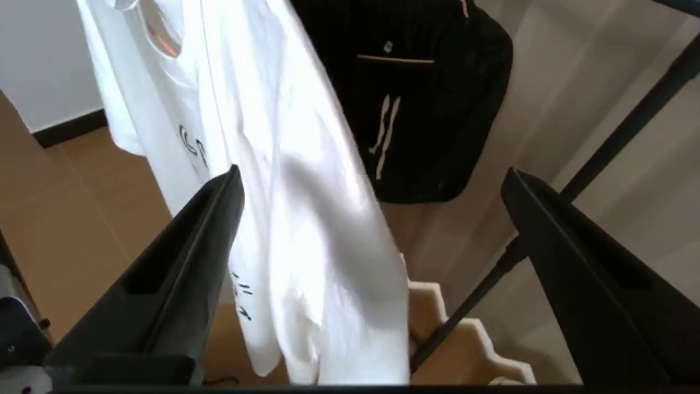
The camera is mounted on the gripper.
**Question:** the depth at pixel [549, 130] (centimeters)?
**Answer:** 69.3 cm

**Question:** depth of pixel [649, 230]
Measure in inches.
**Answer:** 26.2 in

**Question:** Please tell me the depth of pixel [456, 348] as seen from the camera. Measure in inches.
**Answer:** 48.5 in

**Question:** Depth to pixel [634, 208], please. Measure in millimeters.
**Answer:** 658 mm

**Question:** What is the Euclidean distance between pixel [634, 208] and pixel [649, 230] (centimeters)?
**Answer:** 5.4 cm

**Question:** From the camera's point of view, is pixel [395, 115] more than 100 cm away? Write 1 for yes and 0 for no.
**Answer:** 0

